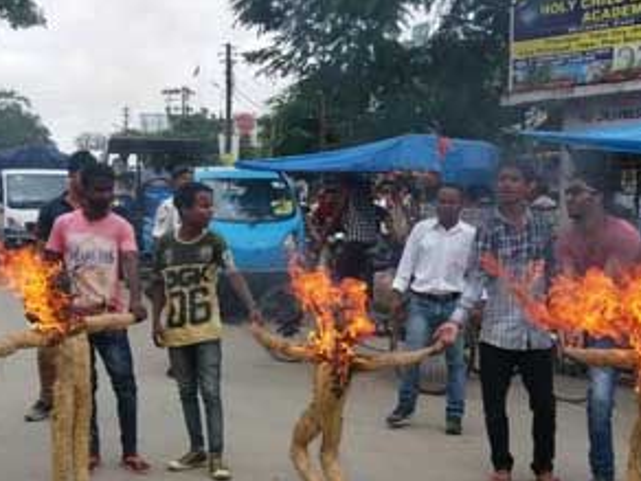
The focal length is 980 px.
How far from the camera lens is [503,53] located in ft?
50.6

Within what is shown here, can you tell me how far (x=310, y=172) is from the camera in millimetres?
11139

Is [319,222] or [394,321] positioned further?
[319,222]

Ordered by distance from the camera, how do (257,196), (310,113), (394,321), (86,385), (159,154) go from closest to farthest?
1. (86,385)
2. (394,321)
3. (257,196)
4. (310,113)
5. (159,154)

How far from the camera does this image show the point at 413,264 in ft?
24.9

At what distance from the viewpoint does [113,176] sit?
18.8 ft

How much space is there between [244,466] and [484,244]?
204cm

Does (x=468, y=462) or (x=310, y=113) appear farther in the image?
(x=310, y=113)

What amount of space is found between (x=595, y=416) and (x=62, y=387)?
2973 millimetres

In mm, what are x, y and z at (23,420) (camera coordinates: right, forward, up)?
(-2281, 7354, -1380)

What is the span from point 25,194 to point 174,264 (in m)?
16.3

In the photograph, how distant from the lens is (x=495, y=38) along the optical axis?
15322 mm

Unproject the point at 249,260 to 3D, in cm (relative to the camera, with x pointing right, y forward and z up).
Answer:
(-92, 1262, -26)

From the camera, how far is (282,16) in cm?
1594

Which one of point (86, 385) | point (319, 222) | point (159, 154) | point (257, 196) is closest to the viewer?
point (86, 385)

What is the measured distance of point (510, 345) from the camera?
582 cm

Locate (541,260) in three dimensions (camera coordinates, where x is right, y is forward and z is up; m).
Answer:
(1.30, 5.91, -0.12)

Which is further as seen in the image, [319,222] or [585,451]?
[319,222]

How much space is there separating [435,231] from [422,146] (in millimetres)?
2753

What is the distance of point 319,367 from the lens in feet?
17.7

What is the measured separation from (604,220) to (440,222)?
2090 millimetres

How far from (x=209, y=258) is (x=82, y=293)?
79cm

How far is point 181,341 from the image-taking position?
5869 mm
